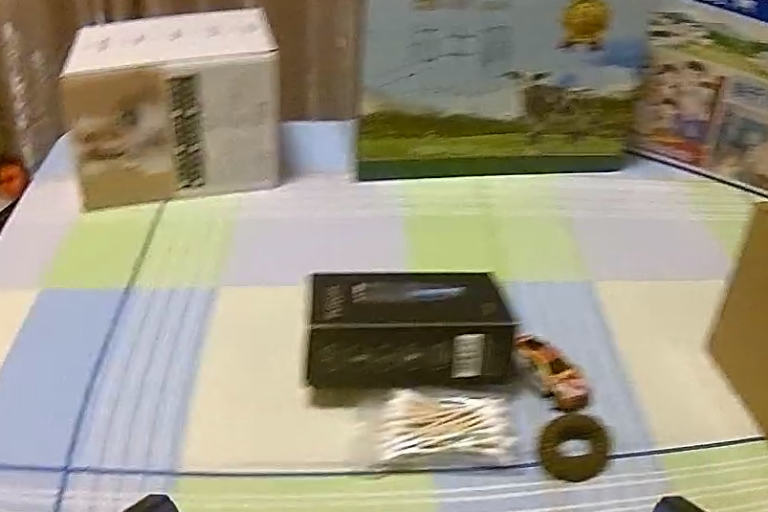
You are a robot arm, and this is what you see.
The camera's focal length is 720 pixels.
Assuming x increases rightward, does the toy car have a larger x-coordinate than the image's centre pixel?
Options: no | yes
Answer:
yes
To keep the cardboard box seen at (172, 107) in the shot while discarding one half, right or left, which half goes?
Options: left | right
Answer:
right
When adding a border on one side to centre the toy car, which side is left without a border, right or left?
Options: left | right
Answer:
left
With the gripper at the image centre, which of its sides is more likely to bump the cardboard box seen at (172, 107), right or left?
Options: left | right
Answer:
left
